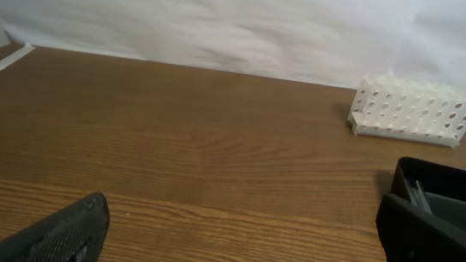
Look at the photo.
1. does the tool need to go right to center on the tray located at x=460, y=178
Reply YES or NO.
YES
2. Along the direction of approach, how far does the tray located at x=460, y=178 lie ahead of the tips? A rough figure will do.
22 cm
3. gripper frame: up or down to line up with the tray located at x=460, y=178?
down
